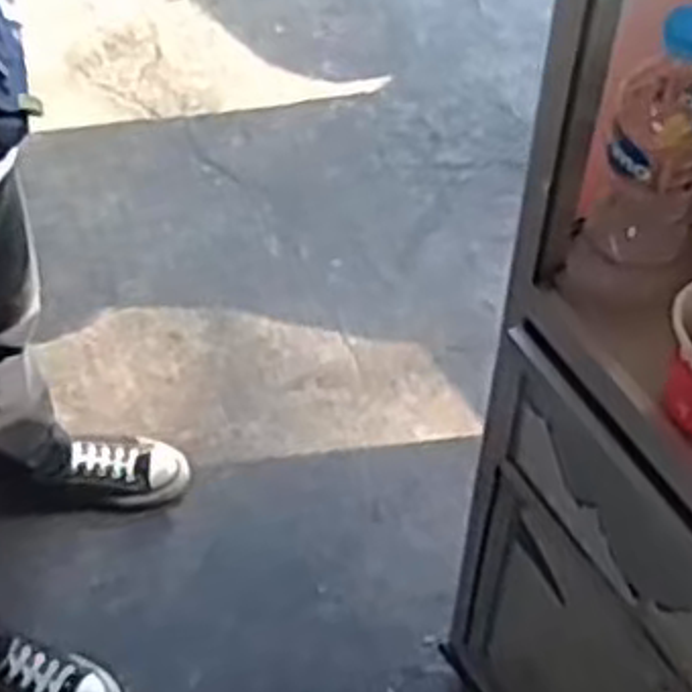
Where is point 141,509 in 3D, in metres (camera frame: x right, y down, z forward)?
(-0.267, 0.214, 1.670)

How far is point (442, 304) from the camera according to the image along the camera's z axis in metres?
1.926

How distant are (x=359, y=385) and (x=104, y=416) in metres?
0.352

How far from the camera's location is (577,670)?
3.890 feet

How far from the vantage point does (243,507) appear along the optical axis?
1700 millimetres

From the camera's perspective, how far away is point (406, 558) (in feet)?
5.434

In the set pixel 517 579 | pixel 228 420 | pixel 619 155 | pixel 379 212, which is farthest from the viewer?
pixel 379 212

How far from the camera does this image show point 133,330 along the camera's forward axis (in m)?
1.810

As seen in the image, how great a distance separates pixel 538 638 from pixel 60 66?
1300 mm

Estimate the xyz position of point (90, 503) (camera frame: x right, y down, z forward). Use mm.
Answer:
(-330, 204, 1661)

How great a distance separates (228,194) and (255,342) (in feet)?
0.819

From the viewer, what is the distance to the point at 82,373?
176.1 cm

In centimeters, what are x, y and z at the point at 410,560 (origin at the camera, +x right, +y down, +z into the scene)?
(8.5, 28.2, 165.4)

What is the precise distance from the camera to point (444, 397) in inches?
70.58

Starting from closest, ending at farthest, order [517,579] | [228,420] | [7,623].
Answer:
[517,579] < [7,623] < [228,420]

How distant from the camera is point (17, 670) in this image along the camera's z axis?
4.946ft

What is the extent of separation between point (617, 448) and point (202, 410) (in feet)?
3.292

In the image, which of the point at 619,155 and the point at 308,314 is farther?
the point at 308,314

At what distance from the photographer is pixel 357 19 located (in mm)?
2093

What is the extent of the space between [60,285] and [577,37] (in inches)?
51.95

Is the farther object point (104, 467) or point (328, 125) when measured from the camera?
point (328, 125)

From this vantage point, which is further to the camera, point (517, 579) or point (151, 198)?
point (151, 198)

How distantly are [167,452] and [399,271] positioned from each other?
464 mm
